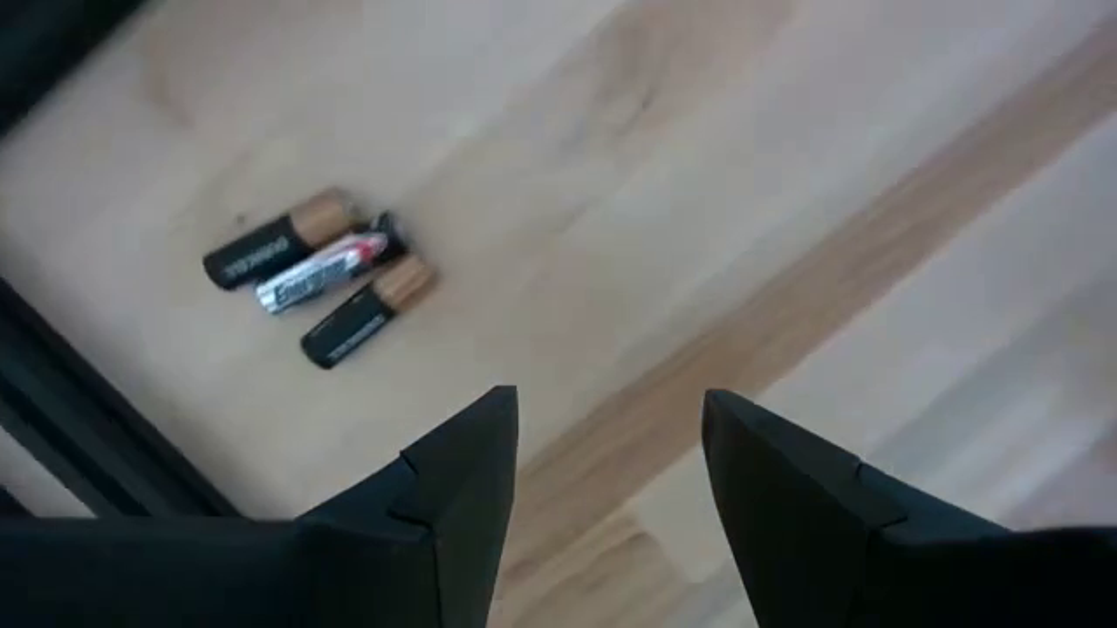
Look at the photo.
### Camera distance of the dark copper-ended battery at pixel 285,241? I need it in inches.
Roughly 7.3 in

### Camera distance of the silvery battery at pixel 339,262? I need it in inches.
Roughly 7.2 in

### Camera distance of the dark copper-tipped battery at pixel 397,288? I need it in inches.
Roughly 7.5 in

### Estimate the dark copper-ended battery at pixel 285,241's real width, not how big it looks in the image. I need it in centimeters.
Roughly 1.5 cm

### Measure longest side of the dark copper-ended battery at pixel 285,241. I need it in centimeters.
Roughly 5.4 cm

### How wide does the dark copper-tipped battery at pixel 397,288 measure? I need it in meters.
Roughly 0.014 m

